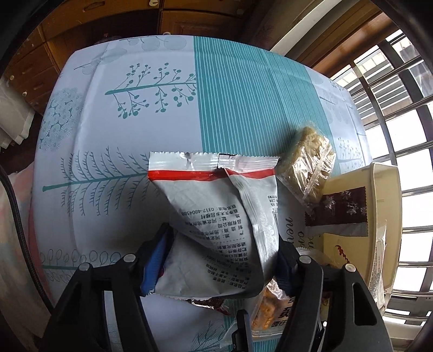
- Give the depth of the surface at (106, 149) relative to the camera. Give it in inches. Reply in plain English.
- Close to 5.2 inches.
- Which lies at the greater depth: the surface at (301, 263) or the surface at (340, 112)? Reply in plain English.
- Looks like the surface at (340, 112).
- Are the camera and the grey snack packet at (216, 217) separated by more than 7 inches? Return a boolean.
- false
- Depth estimate for the surface at (306, 268), please. Give it in inches. Reply in plain English.
- The depth is 2.6 inches.
- Pick the farther one: the surface at (292, 51) or the surface at (231, 77). Reply in plain English.
- The surface at (292, 51) is farther.
